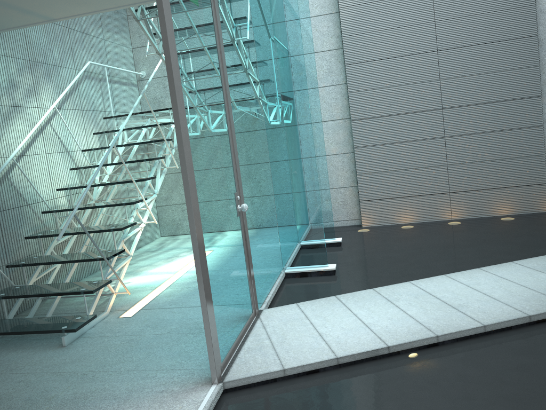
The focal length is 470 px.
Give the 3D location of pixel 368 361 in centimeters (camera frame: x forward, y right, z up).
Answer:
(237, 48, -86)

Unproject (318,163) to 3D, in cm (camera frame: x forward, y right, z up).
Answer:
(473, 46, 25)

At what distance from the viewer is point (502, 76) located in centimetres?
501

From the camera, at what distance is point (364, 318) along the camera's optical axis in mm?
2742

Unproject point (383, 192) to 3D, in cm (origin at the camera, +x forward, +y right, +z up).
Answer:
(540, 126, -5)

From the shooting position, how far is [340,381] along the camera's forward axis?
2.21 meters

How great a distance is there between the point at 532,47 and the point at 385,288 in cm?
337

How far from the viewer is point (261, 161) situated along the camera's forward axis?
3.59 meters

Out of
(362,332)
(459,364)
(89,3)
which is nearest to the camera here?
(459,364)

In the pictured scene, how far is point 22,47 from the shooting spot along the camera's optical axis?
158 inches

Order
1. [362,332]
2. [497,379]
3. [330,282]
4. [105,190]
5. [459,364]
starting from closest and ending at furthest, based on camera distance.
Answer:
[497,379], [459,364], [362,332], [330,282], [105,190]

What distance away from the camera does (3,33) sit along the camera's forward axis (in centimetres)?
381

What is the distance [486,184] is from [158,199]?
395 cm

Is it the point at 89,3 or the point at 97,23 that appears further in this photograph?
the point at 97,23

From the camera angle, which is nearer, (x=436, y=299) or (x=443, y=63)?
(x=436, y=299)

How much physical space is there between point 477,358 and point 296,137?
6.94ft

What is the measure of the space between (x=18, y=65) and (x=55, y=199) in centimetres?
117

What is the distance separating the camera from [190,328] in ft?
9.63

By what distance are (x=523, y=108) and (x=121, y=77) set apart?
14.8 feet

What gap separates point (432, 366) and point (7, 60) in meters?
3.81

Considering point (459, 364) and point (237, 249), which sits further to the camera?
point (237, 249)

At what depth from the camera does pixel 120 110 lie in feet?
18.0

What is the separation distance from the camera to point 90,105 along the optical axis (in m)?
4.91
